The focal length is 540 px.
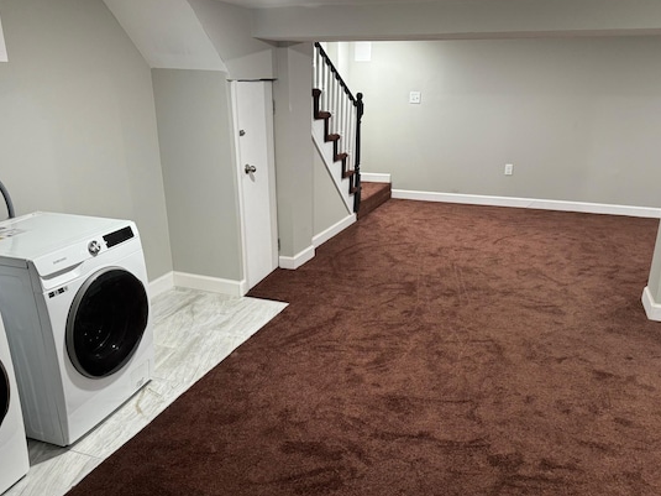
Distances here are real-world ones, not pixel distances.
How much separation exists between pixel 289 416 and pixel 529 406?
3.90 ft

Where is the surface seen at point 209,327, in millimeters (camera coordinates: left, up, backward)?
(783, -514, -3521)

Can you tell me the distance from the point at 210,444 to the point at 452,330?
172cm

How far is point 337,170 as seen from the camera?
17.3 ft

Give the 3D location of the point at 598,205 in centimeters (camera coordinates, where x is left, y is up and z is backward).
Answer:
(-316, 49, -629)

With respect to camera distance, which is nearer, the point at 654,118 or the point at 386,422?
the point at 386,422

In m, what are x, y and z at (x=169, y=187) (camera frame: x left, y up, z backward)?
(1.15, 0.43, -3.93)

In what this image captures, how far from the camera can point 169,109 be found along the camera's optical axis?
3.73 m

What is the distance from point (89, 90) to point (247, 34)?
1.07m

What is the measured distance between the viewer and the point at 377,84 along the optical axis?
266 inches

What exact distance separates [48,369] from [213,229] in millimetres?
1823

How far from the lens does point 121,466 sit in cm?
226

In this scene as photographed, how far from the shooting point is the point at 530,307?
3788mm

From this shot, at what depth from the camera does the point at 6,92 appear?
9.05ft

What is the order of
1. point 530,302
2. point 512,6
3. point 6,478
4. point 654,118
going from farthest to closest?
1. point 654,118
2. point 530,302
3. point 512,6
4. point 6,478

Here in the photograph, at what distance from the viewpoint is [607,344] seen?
10.7ft

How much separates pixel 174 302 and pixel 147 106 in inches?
53.2

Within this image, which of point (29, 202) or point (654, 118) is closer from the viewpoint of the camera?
point (29, 202)

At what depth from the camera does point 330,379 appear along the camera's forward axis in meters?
2.89

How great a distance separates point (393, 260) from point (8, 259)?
10.4 feet

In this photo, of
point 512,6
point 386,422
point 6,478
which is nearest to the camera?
point 6,478

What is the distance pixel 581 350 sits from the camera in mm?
3188
